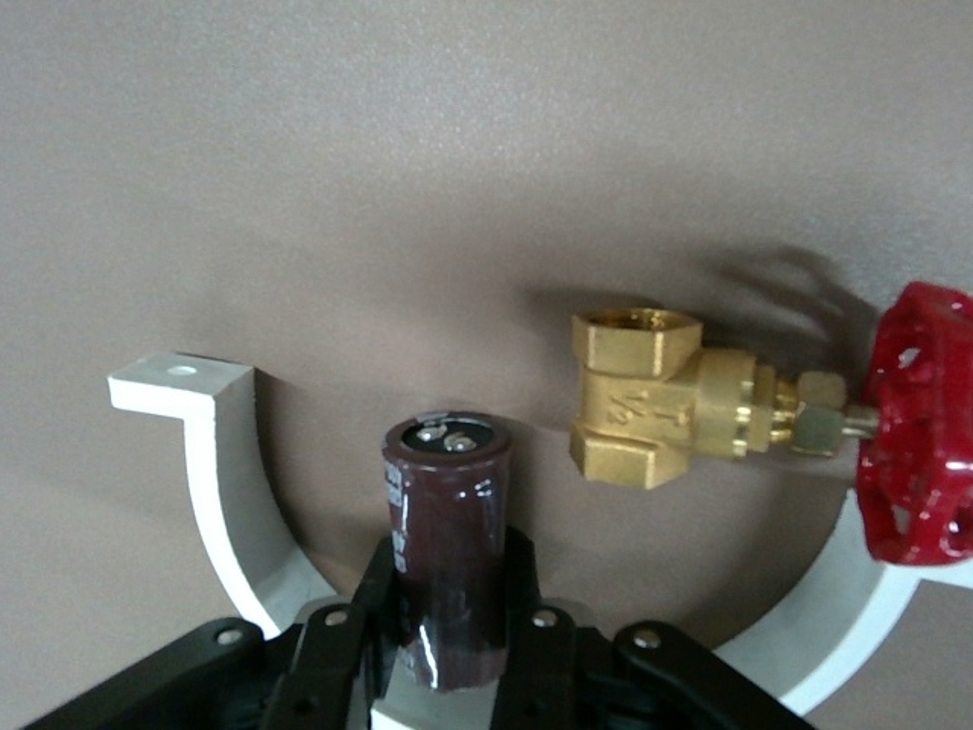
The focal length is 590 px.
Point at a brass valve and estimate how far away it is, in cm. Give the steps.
Pixel: (666, 399)
Opposite edges: (581, 396), (845, 403)
Span in pixels = √((845 − 581)² + (403 − 396)²) = 264 px
True span ≈ 4.9 cm
Distance from the camera = focal length × true span / span in pixels = 590 × 4.9 / 264 = 11.0 cm
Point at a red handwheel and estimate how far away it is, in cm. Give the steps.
Pixel: (917, 463)
Opposite edges: (914, 283), (914, 564)
Span in pixels = 564 − 283 = 281 px
True span ≈ 4.9 cm
Distance from the camera = focal length × true span / span in pixels = 590 × 4.9 / 281 = 10.3 cm
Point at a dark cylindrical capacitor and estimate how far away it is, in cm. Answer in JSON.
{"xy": [447, 460], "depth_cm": 12.8}
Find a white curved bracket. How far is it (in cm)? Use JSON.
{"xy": [268, 578], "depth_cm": 15.1}
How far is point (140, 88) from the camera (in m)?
0.136
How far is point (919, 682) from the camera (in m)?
0.153
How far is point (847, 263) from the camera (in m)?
0.125
